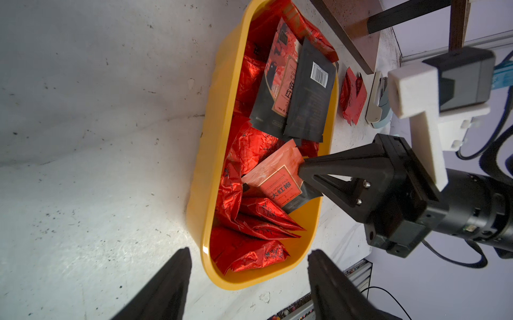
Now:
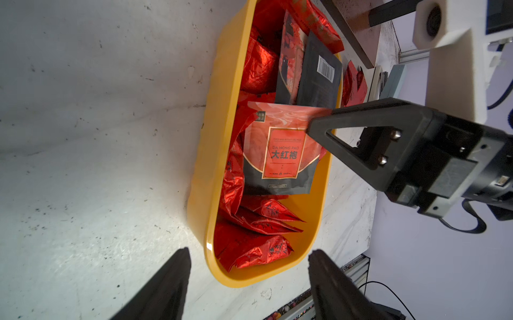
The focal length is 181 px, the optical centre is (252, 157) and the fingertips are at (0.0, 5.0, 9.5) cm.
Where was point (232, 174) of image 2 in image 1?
[230, 180]
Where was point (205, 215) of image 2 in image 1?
[202, 220]
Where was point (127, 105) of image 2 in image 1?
[131, 116]
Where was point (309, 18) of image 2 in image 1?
[302, 32]
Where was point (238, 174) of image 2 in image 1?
[236, 181]
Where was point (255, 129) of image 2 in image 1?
[250, 137]
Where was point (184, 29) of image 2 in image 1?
[184, 44]
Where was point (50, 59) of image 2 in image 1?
[61, 77]
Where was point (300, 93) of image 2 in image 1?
[293, 99]
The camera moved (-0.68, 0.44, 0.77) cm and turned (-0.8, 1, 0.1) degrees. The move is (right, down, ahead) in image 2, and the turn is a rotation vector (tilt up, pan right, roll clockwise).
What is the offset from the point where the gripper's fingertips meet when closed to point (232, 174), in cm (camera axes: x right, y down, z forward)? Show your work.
In image 1: (230, 180)
Lens distortion: small
With the camera's turn undone = (230, 180) rotated by (0.8, -1, -0.1) degrees = (227, 178)
Disparity in x = 227 - 232 = -5 px, too small to triangulate
Depth by eye ≈ 13.9 cm
Right of the camera = (x - centre x) × depth / focal length = (232 - 252) × 13.9 / 181 = -1.5 cm
Down from the camera = (y - centre y) × depth / focal length = (174 - 157) × 13.9 / 181 = 1.3 cm
From the fingertips = (right, down, depth) - fingertips = (-1.5, 1.3, 13.9) - (0.0, 5.0, 9.5) = (-1.5, -3.7, 4.4) cm
Between the fingers? no
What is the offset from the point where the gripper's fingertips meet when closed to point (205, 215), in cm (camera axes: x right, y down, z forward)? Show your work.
In image 1: (202, 220)
Lens distortion: small
With the camera's turn undone = (202, 220) rotated by (0.8, -1, -0.1) degrees = (199, 218)
Disparity in x = 199 - 205 = -6 px, too small to triangulate
Depth by eye ≈ 13.2 cm
Right of the camera ≈ -3.5 cm
Down from the camera ≈ 4.0 cm
From the fingertips = (right, down, depth) - fingertips = (-3.5, 4.0, 13.2) - (0.0, 5.0, 9.5) = (-3.5, -1.0, 3.7) cm
Between the fingers? no
